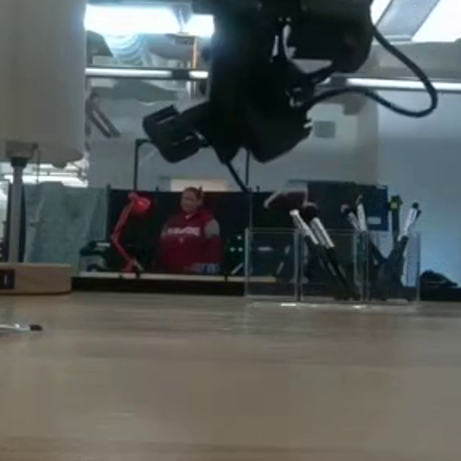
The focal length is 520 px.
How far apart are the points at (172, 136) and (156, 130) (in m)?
0.017
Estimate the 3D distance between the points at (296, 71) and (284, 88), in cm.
2.6
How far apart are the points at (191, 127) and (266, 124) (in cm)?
7.1
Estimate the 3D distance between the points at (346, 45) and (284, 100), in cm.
7.6
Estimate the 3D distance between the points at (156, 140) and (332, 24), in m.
0.184
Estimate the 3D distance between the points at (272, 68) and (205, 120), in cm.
8.4
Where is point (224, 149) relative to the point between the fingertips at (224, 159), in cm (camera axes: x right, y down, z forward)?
0.1, -0.6, -3.8
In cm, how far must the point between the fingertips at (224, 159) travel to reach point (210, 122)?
8.5
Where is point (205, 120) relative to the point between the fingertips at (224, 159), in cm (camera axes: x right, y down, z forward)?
-1.7, -2.8, -8.7
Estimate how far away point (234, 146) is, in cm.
57.6
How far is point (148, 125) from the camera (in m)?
0.488
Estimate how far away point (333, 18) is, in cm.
42.8
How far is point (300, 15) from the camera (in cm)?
42.7
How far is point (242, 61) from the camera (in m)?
0.446
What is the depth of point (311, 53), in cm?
44.5
